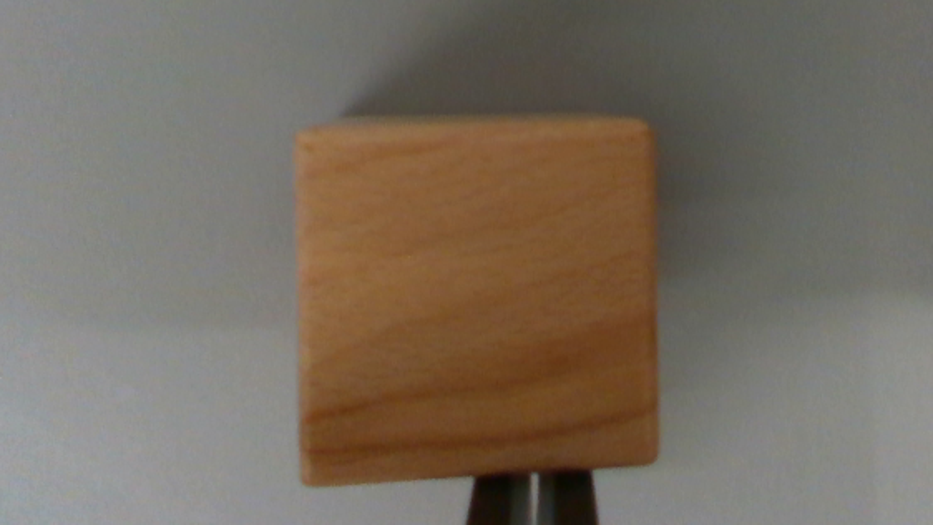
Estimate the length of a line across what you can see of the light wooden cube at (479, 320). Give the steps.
Actual span ≈ 4.1 cm
Opposite edges: (297, 323), (656, 319)
Span in pixels = √((656 − 297)² + (323 − 319)²) = 359 px
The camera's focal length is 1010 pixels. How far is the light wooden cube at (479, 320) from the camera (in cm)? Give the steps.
Distance from the camera = focal length × actual span / span in pixels = 1010 × 4.1 / 359 = 11.5 cm
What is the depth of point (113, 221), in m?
0.159
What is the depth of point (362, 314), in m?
0.114
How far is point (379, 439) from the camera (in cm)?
11.5
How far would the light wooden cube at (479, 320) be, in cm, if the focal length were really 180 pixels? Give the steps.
Distance from the camera = focal length × actual span / span in pixels = 180 × 4.1 / 359 = 2.1 cm
